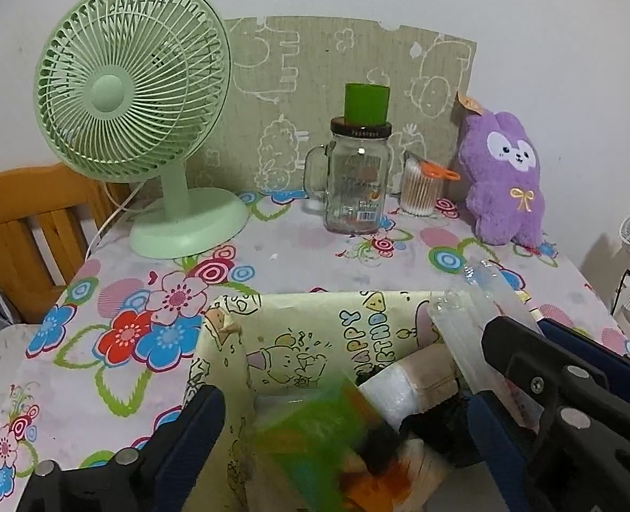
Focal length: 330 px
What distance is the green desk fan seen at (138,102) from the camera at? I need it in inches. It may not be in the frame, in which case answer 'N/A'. 9.3 inches.
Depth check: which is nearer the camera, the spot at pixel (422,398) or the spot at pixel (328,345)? The spot at pixel (422,398).
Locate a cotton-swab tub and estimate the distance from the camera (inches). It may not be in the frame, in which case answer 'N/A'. (421,187), 17.5 inches
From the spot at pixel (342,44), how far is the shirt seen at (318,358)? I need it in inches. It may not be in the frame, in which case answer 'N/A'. N/A
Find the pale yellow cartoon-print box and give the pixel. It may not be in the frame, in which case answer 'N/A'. (288,337)
